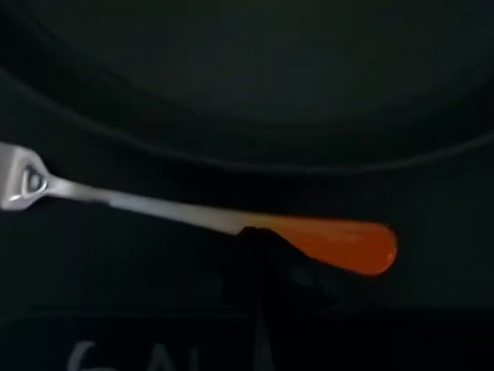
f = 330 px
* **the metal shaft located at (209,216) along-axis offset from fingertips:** 0.8 cm
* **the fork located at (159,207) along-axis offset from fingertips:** 0.8 cm
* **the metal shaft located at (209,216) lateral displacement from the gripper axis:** 1.8 cm left
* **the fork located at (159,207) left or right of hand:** Left
